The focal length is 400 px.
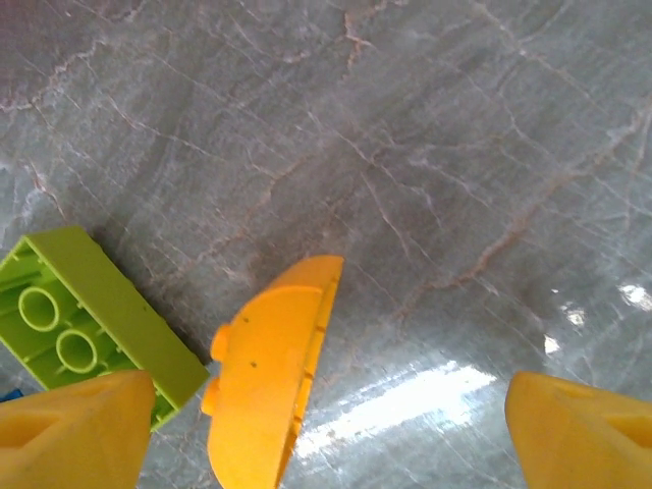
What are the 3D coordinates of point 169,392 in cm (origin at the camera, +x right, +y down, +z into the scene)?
(-4.4, 4.1, 10.8)

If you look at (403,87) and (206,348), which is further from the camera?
(206,348)

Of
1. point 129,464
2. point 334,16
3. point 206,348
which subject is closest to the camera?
point 129,464

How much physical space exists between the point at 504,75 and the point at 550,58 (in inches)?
0.43

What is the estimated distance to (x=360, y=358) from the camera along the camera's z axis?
12.1 cm

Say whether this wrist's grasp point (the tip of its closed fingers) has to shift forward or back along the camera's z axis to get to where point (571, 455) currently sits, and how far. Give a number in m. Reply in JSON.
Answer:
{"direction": "back", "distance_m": 0.023}

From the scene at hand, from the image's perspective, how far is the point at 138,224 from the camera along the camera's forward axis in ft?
0.41

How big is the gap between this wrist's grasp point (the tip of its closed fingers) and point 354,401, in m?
0.04

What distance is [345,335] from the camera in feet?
0.40

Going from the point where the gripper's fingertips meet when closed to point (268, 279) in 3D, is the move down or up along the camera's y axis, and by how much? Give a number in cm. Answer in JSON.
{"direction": "up", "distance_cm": 2.4}

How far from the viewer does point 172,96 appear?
11.5 cm

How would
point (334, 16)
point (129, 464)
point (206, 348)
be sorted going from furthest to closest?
point (206, 348) > point (334, 16) > point (129, 464)

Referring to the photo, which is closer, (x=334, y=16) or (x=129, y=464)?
(x=129, y=464)

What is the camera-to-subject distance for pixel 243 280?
0.403 ft

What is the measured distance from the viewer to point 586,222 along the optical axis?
10.2cm

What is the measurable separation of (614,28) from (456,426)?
0.11 metres

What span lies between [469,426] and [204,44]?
0.14 m

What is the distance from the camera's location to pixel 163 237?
125 mm

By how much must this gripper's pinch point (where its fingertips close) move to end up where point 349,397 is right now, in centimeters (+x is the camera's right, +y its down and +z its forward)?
(0.6, 1.4, 3.1)

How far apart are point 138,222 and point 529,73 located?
0.12 metres

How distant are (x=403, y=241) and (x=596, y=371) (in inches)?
2.52

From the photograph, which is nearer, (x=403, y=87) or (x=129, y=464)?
(x=129, y=464)

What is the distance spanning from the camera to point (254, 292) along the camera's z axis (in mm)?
123

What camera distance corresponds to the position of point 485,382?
11.5 centimetres

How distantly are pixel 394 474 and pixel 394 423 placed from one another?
0.02m

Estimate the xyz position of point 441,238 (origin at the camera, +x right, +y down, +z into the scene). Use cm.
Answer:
(3.1, -0.1, 11.0)

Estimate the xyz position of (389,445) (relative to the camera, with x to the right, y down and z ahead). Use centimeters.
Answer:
(1.9, 6.4, 12.5)
